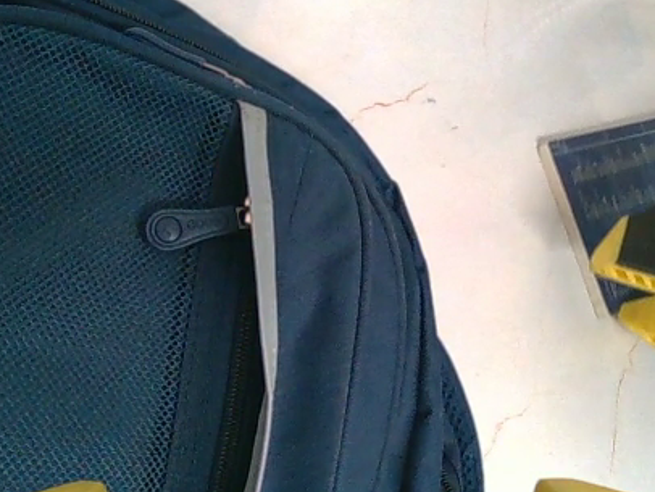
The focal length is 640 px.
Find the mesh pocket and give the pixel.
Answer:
(4, 294)

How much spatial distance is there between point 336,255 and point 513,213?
9.41 inches

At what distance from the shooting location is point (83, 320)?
0.180 metres

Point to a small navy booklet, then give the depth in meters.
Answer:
(625, 189), 0.486 meters

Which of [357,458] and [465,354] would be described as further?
[465,354]

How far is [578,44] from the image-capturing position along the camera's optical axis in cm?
51.3

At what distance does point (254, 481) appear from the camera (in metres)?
0.200

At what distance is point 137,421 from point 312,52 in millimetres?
262

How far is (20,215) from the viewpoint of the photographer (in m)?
0.176

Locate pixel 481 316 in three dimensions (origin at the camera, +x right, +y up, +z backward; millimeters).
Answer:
(95, -44, -395)

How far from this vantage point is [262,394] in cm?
20.8

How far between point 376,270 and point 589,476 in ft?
0.864

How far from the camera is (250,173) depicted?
0.201 m

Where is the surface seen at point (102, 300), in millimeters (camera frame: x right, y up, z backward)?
(-66, -16, -183)

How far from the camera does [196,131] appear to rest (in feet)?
0.666

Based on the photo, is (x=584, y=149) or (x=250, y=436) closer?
(x=250, y=436)

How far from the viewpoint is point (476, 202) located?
0.417m

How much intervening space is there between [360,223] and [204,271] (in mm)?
66
